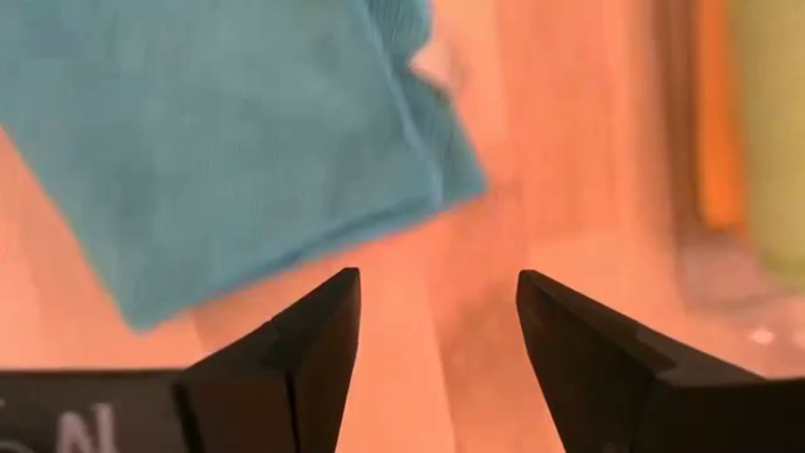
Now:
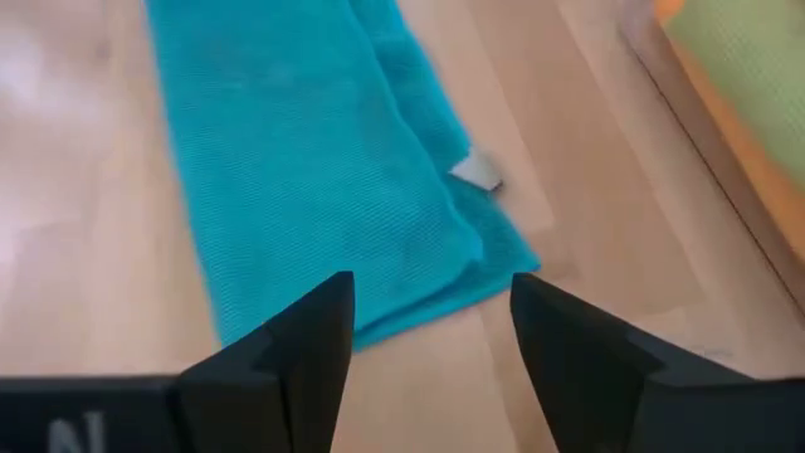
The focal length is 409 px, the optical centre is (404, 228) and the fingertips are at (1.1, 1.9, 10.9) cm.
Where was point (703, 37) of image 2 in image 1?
out of view
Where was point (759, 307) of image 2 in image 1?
[653, 235]
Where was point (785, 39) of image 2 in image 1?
out of view
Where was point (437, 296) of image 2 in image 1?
[374, 222]
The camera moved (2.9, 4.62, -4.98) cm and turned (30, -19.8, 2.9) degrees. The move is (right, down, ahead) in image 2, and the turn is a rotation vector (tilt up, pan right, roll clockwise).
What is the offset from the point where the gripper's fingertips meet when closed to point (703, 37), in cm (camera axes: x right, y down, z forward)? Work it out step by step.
Match in image 1: out of view, so can't triangulate
Depth ≈ 17.4 cm
Right of the camera ≈ 12.9 cm
Down from the camera ≈ -8.3 cm
From the fingertips = (right, down, depth) - fingertips = (12.9, -8.3, 17.4) - (1.1, 1.9, 10.9) = (11.8, -10.2, 6.5) cm
Is that point where the fingertips would close? no
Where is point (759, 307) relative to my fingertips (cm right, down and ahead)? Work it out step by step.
Match in image 1: (653, 235)
Lens distortion: small
With the camera's turn undone = (653, 235) rotated by (-30, 19.8, -2.9) degrees = (1011, 505)
Disparity in x = 1011 - 759 = 252 px
Pixels from centre = 1011 - 404 = 607 px
Depth = (focal length · move right - pixels from centre · move ahead) / disparity = (409 · 2.9 - 607 · (-4.98)) / 252 = (1186.1 - (-3022.86)) / 252 = 4208.96 / 252 = 16.7 cm
Right of the camera ≈ 14.7 cm
Down from the camera ≈ 3.3 cm
From the fingertips = (right, down, depth) - fingertips = (14.7, 3.3, 16.7) - (1.1, 1.9, 10.9) = (13.6, 1.4, 5.8) cm
Is that point where the fingertips would close? no
